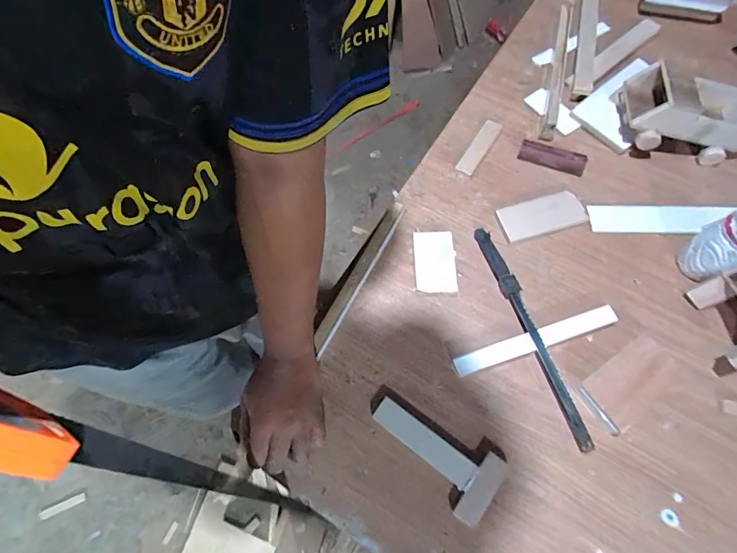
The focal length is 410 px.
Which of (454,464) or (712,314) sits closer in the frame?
(454,464)

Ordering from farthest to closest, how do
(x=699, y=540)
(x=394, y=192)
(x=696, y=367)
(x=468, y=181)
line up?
(x=394, y=192)
(x=468, y=181)
(x=696, y=367)
(x=699, y=540)

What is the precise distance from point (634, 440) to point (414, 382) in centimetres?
26.3

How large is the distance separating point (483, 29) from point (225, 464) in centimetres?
180.7

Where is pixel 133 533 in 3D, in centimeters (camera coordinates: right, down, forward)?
(-63.5, 69.4, 111.4)

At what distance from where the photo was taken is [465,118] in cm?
66.8

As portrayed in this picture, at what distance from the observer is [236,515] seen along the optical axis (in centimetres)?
111.9

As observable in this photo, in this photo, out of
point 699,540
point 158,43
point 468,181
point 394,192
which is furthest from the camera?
point 394,192

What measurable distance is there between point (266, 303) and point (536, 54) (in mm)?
646

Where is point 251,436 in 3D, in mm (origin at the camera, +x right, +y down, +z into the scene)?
(-127, 174, 447)

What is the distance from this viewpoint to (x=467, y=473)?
462mm

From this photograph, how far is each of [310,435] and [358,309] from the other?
0.171 metres

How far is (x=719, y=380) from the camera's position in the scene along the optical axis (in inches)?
19.67

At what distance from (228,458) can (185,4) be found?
48.04 inches

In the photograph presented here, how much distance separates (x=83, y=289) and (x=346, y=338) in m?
0.296

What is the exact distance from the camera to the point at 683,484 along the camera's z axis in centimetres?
46.6

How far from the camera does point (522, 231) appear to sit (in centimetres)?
60.1

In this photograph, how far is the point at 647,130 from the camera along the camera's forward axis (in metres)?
0.583

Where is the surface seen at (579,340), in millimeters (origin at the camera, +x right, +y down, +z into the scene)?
(270, 82, 527)

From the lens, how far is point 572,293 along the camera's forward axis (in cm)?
55.6

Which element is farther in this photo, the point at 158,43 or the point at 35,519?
the point at 35,519

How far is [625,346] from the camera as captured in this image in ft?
1.668

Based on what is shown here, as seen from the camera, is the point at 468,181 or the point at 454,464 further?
the point at 468,181
